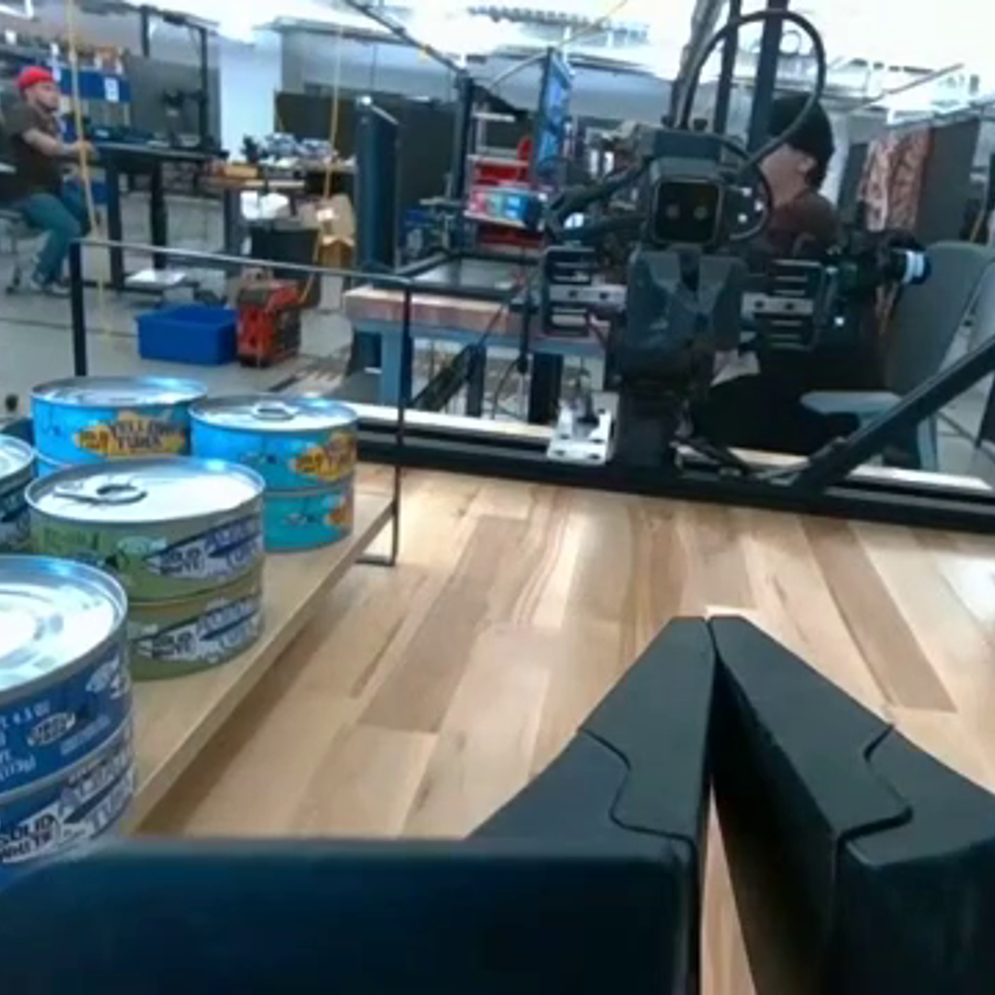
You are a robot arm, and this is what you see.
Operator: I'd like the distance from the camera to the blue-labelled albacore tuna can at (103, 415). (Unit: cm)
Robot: 45cm.
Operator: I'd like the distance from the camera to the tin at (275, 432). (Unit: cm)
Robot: 45cm.
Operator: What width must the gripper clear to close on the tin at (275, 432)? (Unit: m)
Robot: Best guess: 0.08m.
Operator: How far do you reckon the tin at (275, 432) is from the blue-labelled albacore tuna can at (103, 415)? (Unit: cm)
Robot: Looks like 9cm.
